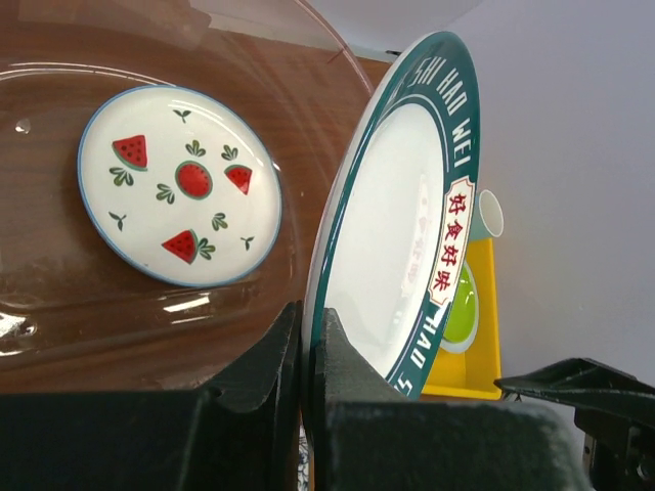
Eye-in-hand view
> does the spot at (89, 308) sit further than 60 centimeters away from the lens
no
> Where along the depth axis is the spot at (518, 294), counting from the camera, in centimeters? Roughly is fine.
about 77 centimeters
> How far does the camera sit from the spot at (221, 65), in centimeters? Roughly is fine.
about 42 centimeters
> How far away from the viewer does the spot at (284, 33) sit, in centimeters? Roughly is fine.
about 39 centimeters
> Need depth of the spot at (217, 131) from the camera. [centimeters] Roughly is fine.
about 43 centimeters
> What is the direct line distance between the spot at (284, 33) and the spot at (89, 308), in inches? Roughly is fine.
about 12 inches
